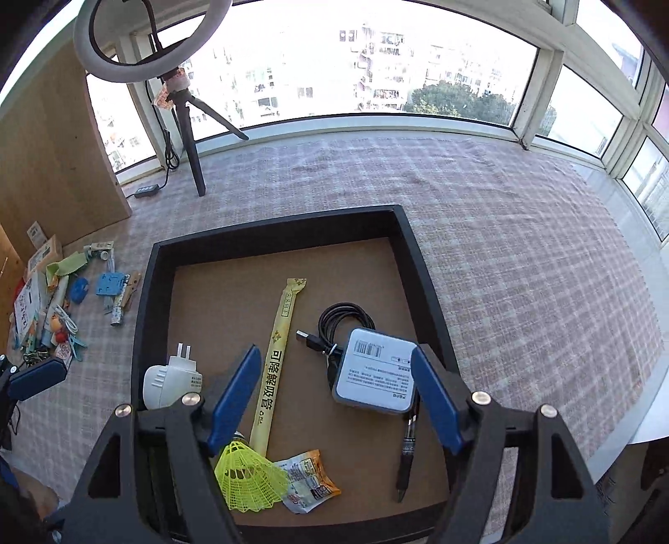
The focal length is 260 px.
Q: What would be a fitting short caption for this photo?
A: Assorted small items in a black-rimmed tray
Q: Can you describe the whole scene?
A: A brown-bottomed tray with a dark rim holds a white plug adapter, a long yellow packet, a yellow-green shuttlecock, a small snack-like packet, a pale box and a black cable. Blue-tipped gripper jaws reach in from the near side, and a ring light on a tripod stands by wide windows overlooking buildings. More small odds and ends are piled on the left.
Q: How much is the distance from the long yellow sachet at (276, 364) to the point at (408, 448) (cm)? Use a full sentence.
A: Between the long yellow sachet at (276, 364) and the point at (408, 448), the distance is 15.0 cm.
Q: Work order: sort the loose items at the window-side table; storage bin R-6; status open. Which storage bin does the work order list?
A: R-6
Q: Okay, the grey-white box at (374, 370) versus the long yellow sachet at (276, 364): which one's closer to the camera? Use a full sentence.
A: In the comparison between the grey-white box at (374, 370) and the long yellow sachet at (276, 364), the closer to the camera is the grey-white box.
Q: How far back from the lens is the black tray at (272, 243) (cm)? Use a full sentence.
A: In camera coordinates, the black tray at (272, 243) has a depth of 30.0 cm.
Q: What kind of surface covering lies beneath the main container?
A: It rests on a checked, fabric-like covering in muted tones.
